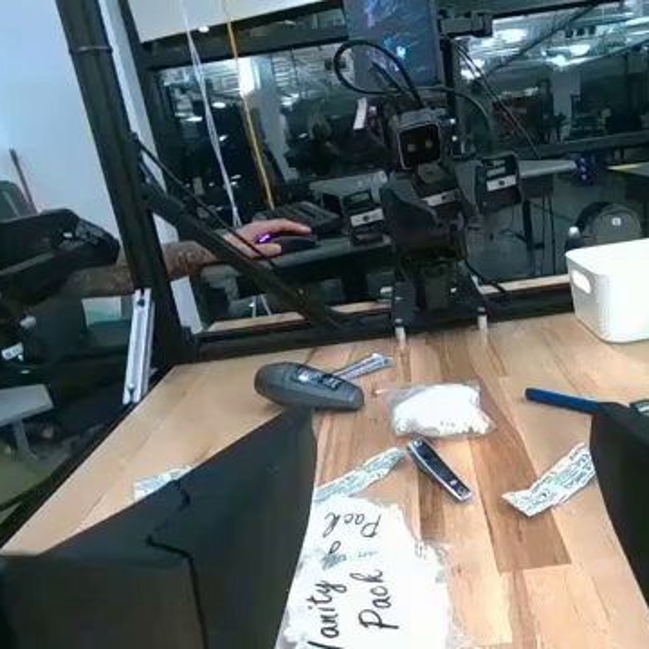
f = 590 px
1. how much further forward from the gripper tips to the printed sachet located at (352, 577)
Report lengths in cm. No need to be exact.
Approximately 14 cm
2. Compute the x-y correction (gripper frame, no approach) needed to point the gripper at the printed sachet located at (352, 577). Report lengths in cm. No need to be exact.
4 cm to the left, then 17 cm down
